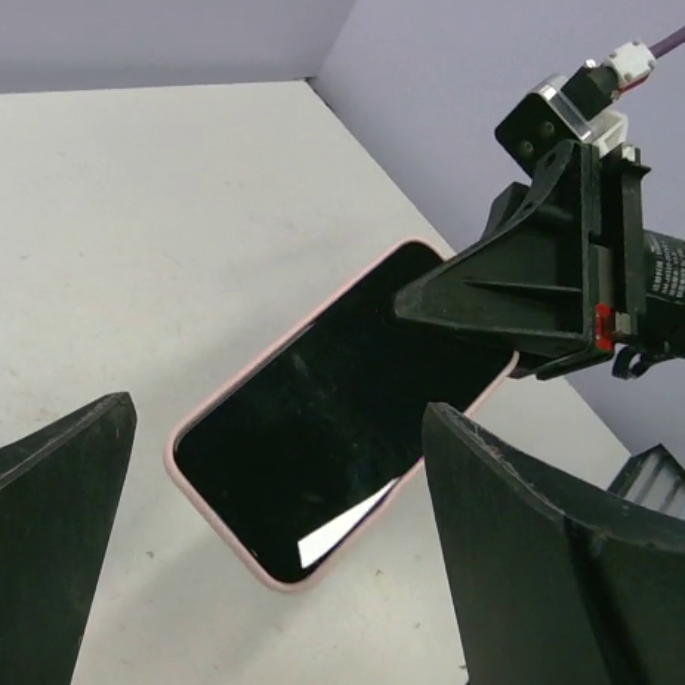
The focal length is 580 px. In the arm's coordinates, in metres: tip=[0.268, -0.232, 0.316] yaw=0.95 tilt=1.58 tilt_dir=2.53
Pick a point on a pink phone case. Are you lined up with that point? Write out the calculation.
Pink phone case: pixel (275, 346)
Spot straight below the gripper: (76, 651)
Error right in the image ≈ 0.019 m
Error up in the image ≈ 0.066 m
Image right, in the arm's axes = (cos(yaw), sin(yaw)) = (cos(0.95), sin(0.95)) = (0.582, 0.813)
Image up, in the arm's axes = (-sin(yaw), cos(yaw)) = (-0.813, 0.582)
Move = error right × image right + error up × image up = 0.019 × (0.582, 0.813) + 0.066 × (-0.813, 0.582) = (-0.043, 0.054) m
Target = tip + move = (0.268, -0.232) + (-0.043, 0.054) = (0.225, -0.178) m
Length of the move = √((-0.043)² + 0.054²) = 0.069 m
Lined up (within 0.02 m)? 0.069 ≥ 0.02, so no
